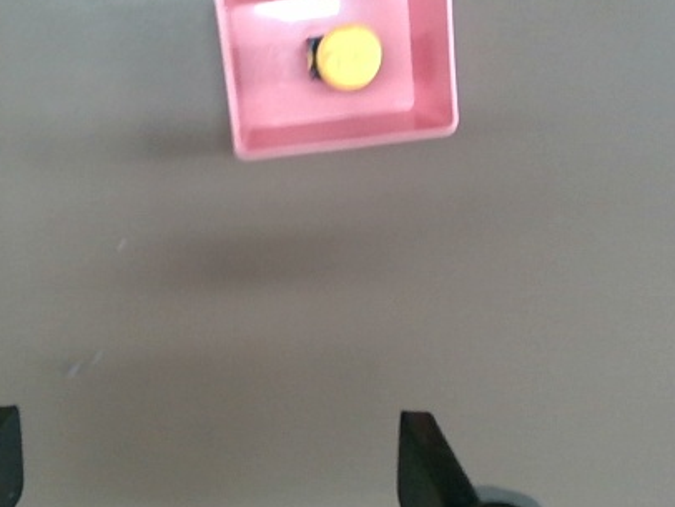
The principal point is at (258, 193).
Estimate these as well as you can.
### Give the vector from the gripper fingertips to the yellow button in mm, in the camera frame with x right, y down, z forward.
(65, -144, 222)

